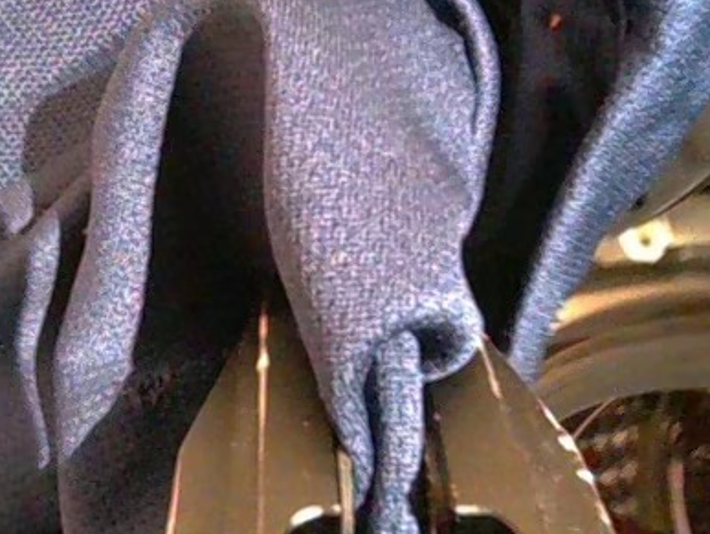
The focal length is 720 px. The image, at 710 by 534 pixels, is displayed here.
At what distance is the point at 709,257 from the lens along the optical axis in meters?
0.301

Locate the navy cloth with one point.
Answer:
(309, 213)

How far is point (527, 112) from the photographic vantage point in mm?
102

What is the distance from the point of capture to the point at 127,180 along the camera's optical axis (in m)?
0.084

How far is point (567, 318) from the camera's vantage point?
1.131 feet

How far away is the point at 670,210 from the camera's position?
0.308 metres

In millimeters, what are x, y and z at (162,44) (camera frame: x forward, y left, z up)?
(81, 23, 26)

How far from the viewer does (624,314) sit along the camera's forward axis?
12.83 inches

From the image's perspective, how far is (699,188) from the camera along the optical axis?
297mm

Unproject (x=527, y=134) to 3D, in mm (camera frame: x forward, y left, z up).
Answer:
(103, -24, 19)

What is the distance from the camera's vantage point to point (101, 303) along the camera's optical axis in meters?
0.086
